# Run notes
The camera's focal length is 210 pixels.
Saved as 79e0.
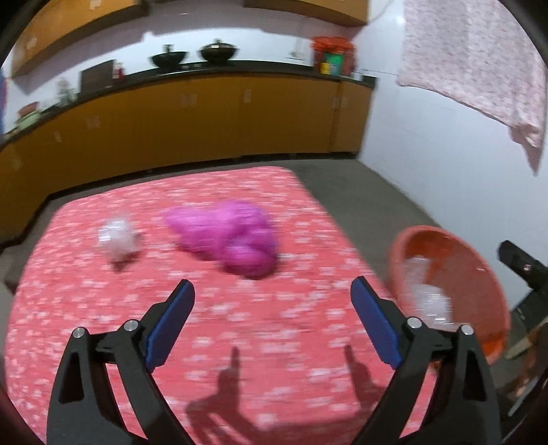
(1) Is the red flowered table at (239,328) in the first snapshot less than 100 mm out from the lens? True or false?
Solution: False
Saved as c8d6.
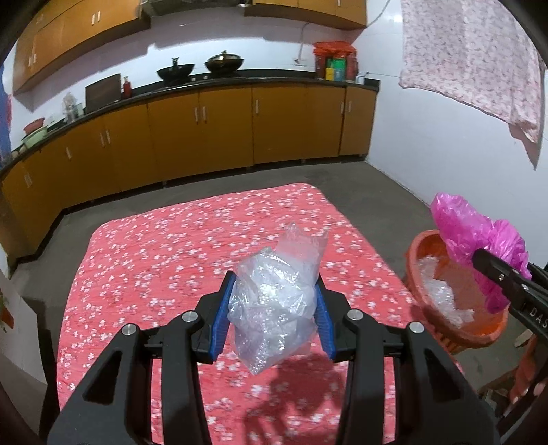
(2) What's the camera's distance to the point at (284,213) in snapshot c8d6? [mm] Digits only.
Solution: 407
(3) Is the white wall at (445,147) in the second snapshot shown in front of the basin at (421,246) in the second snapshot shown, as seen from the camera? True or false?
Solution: False
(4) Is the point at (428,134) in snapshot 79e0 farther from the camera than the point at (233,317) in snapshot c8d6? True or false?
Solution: True
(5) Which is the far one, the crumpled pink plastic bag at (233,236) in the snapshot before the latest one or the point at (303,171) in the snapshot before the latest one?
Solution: point at (303,171) in the snapshot before the latest one
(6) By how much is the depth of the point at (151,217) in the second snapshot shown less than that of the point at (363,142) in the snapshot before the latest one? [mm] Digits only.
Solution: 1400
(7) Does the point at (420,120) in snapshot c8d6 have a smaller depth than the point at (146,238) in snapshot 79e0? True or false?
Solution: False
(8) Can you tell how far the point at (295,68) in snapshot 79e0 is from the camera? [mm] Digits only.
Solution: 1666
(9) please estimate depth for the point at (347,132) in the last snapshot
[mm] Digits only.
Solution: 1694
